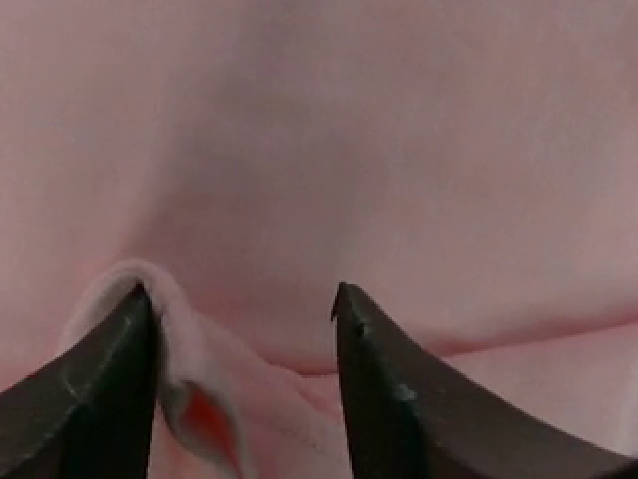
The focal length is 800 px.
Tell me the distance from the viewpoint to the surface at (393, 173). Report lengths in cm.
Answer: approx. 16.4cm
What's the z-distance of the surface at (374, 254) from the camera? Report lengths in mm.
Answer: approx. 167mm
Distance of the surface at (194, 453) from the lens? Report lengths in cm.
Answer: approx. 15.8cm
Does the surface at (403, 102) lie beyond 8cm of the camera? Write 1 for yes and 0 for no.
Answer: 1
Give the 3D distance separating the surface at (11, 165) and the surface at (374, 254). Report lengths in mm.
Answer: approx. 75mm
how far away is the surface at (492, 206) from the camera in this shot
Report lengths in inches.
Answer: approx. 6.7in
